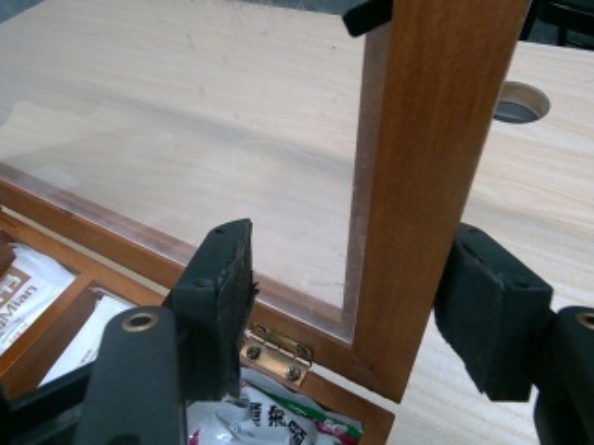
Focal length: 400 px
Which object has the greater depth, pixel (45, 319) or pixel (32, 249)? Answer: pixel (32, 249)
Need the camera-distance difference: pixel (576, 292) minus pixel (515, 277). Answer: 121 mm
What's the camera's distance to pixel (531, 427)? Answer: 159 mm
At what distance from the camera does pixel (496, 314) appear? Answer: 70 mm
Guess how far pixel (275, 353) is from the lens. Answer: 137 mm
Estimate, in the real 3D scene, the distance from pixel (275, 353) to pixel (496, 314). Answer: 84 mm
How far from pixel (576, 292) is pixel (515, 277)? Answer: 157 mm
